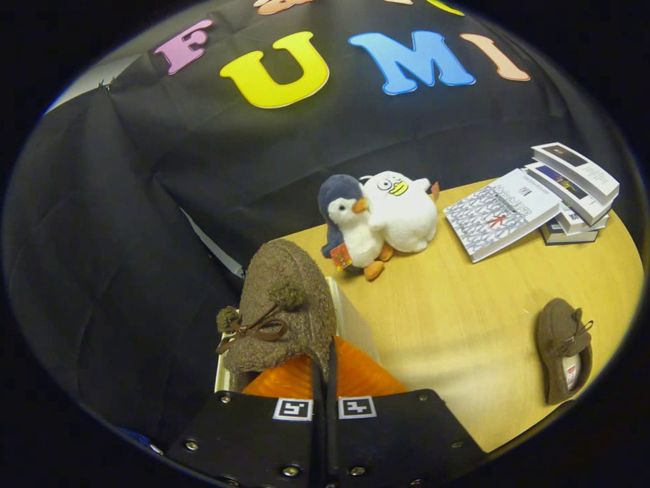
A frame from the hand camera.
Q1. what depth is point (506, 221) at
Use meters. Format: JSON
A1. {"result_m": 0.315}

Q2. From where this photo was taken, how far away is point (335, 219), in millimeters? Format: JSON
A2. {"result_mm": 382}

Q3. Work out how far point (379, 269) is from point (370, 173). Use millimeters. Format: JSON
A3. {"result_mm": 350}

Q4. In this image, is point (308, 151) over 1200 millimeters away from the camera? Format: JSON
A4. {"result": false}

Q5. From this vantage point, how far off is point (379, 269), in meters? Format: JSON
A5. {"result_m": 0.450}

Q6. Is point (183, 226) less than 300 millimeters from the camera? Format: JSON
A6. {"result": false}

